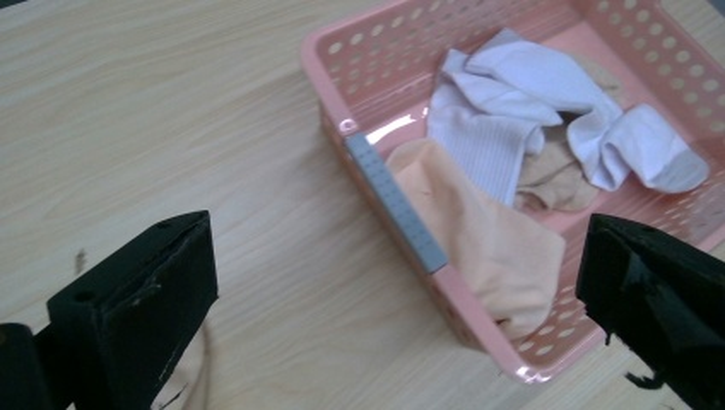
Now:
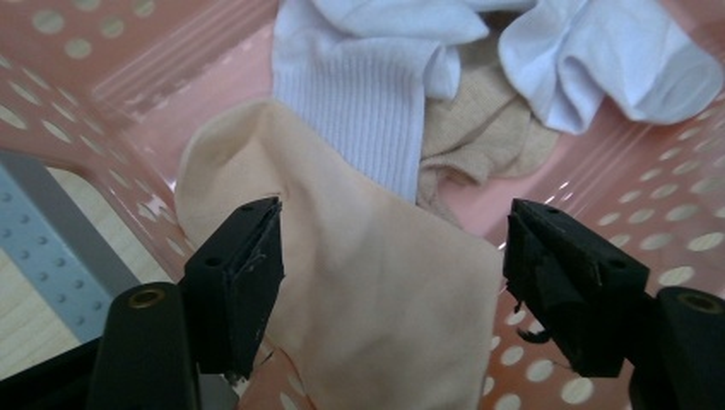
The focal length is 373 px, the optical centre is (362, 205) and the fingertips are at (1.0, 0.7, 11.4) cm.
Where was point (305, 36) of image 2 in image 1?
[451, 109]
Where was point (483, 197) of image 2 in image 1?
[548, 219]
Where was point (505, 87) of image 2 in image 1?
[568, 155]
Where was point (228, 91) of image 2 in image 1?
[399, 133]
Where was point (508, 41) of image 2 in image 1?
[573, 129]
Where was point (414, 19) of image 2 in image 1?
[523, 109]
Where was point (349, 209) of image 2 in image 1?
[475, 204]
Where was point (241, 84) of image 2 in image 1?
[407, 130]
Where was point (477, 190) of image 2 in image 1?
[546, 213]
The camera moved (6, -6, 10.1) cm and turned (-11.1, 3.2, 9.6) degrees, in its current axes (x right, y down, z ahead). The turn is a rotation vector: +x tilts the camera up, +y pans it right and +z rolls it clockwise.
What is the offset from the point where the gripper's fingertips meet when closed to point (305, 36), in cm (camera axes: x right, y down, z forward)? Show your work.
Same point in image 1: (451, 109)
Lens distortion: small
Without the rotation = (451, 109) rotated by (11.1, -3.2, -9.6) degrees = (411, 16)
Parallax in x = 411 - 305 = 106 px
Pixels from centre = 411 - 362 = 49 px
Depth = (focal length * move right - pixels from centre * move ahead) / parallax = (373 * 6 - 49 * 10.1) / 106 = (2238 - 494.9) / 106 = 1743.1 / 106 = 16.4 cm
Right of the camera = (x - centre x) * depth / focal length = (305 - 362) * 16.4 / 373 = -2.5 cm
Down from the camera = (y - centre y) * depth / focal length = (36 - 205) * 16.4 / 373 = -7.4 cm
From the fingertips = (right, down, depth) - fingertips = (-2.5, -7.4, 16.4) - (1.0, 0.7, 11.4) = (-3.5, -8.1, 5.0) cm
If I closed now, would that point be between the fingertips? no
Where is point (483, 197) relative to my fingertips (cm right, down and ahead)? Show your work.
Same point in image 1: (548, 219)
Lens distortion: small
Without the rotation = (548, 219) rotated by (11.1, -3.2, -9.6) degrees = (520, 118)
Parallax in y = 118 - 197 = -79 px
Pixels from centre = 118 - 205 = -87 px
Depth = (focal length * move down - pixels from centre * move ahead) / parallax = (373 * (-6) - (-87) * 10.1) / (-79) = (-2238 - (-878.7)) / (-79) = -1359.3 / (-79) = 17.2 cm
Right of the camera = (x - centre x) * depth / focal length = (483 - 362) * 17.2 / 373 = 5.6 cm
Down from the camera = (y - centre y) * depth / focal length = (197 - 205) * 17.2 / 373 = -0.4 cm
From the fingertips = (right, down, depth) - fingertips = (5.6, -0.4, 17.2) - (1.0, 0.7, 11.4) = (4.6, -1.1, 5.8) cm
If I closed now, would that point be between the fingertips? no
